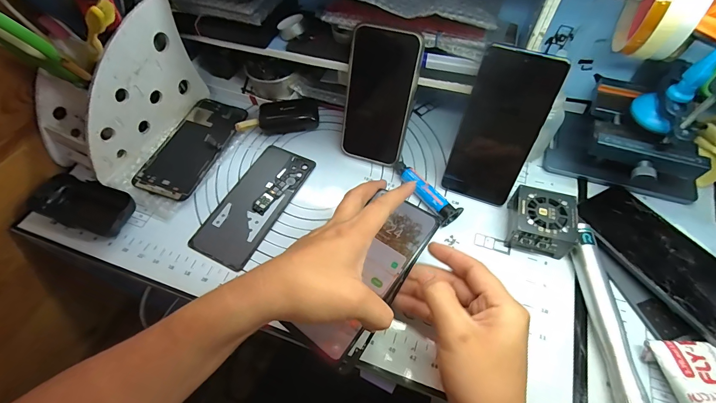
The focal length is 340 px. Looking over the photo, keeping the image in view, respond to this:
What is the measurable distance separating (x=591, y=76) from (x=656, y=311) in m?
0.263

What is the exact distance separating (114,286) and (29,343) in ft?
0.356

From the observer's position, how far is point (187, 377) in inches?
9.63

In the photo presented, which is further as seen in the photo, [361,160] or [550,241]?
[361,160]

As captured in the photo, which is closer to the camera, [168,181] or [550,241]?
[550,241]

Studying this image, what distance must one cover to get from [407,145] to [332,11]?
0.571ft

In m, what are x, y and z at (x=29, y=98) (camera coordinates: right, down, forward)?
(-0.348, -0.109, 0.360)

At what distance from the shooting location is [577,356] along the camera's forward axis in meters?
0.300

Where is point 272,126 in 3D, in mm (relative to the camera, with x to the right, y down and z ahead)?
(-108, -95, 432)

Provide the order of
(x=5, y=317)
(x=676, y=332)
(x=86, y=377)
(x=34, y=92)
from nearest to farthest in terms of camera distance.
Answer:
(x=86, y=377) → (x=676, y=332) → (x=34, y=92) → (x=5, y=317)

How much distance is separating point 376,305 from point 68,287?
463 millimetres

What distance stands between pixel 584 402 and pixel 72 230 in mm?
526

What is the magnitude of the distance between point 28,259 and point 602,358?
2.029 ft

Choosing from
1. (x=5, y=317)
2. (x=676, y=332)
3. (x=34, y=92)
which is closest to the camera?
(x=676, y=332)

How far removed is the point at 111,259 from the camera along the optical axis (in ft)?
1.177

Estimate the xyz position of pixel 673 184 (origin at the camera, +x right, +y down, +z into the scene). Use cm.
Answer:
(34.6, -1.8, 37.2)

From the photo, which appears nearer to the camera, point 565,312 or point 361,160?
point 565,312

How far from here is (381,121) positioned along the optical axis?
522 millimetres

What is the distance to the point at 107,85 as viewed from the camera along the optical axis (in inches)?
13.80

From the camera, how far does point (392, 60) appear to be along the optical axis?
0.478 meters

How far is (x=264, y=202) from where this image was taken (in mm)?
391

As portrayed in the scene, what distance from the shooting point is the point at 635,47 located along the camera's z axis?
29.4 centimetres

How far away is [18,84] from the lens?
0.346m
